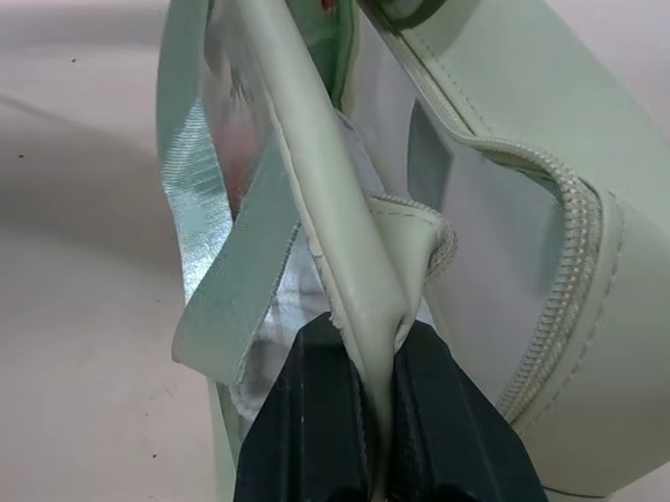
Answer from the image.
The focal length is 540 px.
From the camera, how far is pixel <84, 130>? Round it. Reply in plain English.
Roughly 12 in from the viewpoint.
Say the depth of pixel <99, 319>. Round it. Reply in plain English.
That's 9 in.
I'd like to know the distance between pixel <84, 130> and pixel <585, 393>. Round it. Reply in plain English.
roughly 11 in
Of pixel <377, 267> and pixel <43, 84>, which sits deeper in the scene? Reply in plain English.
I'd go with pixel <43, 84>.
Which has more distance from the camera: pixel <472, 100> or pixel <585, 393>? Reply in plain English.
That's pixel <472, 100>.
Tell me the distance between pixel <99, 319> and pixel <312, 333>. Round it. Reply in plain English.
They're about 7 in apart.
